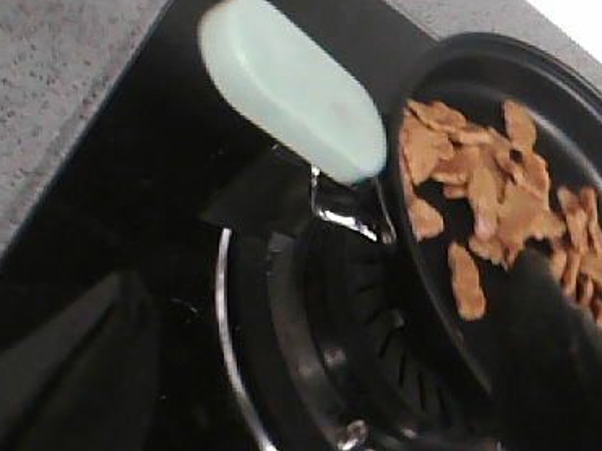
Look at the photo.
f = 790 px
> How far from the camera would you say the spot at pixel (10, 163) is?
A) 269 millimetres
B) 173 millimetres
A
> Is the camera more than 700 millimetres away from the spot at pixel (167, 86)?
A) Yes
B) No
B
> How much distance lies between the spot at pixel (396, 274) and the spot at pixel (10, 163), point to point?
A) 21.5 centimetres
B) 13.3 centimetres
B
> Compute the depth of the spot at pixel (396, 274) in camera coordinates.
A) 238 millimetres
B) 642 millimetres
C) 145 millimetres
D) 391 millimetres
A
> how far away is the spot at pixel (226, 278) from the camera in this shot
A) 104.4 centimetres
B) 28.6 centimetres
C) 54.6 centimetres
B
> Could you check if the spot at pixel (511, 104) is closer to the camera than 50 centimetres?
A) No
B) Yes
B
